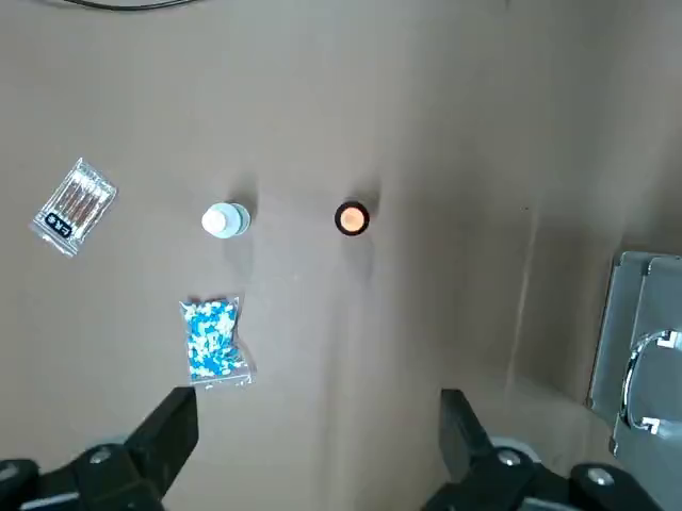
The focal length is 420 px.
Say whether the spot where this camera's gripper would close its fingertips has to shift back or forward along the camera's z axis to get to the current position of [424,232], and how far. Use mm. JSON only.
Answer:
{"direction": "forward", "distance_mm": 445}

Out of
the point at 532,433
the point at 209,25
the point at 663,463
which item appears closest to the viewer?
the point at 663,463

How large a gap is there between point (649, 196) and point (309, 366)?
21.85 inches

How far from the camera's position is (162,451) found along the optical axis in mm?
114

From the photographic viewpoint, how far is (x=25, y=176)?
0.600 metres

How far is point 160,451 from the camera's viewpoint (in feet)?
0.369

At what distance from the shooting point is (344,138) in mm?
587

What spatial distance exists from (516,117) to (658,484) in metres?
0.469

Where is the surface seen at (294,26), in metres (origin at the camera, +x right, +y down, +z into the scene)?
(-0.067, -0.327, 0.569)

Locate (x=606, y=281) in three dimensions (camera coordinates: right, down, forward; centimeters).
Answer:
(39.0, 3.0, 60.5)

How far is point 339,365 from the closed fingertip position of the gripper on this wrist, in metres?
0.483

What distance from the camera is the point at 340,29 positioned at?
569mm

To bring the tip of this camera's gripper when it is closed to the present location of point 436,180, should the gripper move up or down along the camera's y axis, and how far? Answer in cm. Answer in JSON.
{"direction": "up", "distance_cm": 16.7}

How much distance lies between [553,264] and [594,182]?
0.130m

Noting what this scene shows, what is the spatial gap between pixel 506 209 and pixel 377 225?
0.187 meters

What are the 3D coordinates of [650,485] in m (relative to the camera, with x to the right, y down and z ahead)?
(0.328, 0.240, 0.438)

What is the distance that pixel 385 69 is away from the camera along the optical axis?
1.884ft

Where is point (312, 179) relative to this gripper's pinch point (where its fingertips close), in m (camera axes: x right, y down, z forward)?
(-0.035, -0.169, 0.438)

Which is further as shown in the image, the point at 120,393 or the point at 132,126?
the point at 120,393

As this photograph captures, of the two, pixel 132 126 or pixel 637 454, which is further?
pixel 132 126

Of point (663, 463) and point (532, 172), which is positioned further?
point (532, 172)

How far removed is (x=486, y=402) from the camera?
63.1cm

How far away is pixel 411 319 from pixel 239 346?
0.263 m

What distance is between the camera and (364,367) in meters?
0.627

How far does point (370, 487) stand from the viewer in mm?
651

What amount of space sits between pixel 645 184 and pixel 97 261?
80.8 cm

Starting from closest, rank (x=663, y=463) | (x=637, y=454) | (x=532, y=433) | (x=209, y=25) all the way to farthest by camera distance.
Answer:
(x=663, y=463)
(x=637, y=454)
(x=209, y=25)
(x=532, y=433)
